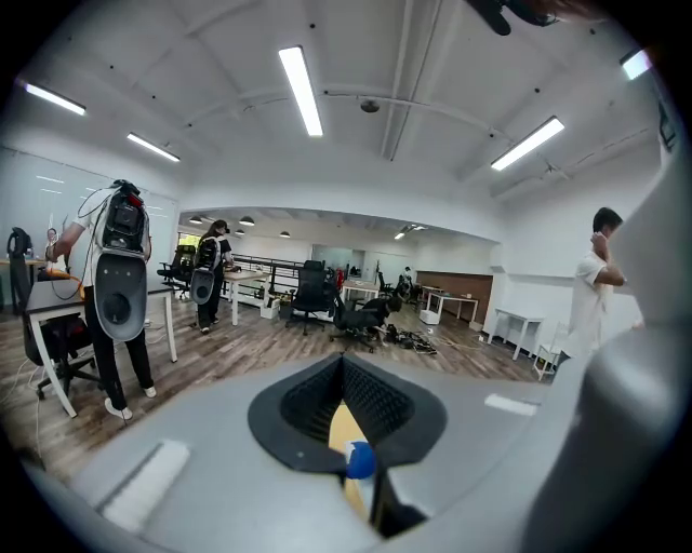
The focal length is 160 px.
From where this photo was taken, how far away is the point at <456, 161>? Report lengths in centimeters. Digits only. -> 248.9
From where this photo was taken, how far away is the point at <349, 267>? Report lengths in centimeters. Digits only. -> 553.3
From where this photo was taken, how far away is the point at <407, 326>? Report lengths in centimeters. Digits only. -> 345.0
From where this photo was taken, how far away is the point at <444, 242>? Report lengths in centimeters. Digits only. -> 527.4
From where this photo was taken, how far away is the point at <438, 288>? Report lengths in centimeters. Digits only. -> 556.2
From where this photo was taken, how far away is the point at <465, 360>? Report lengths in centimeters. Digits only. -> 201.1
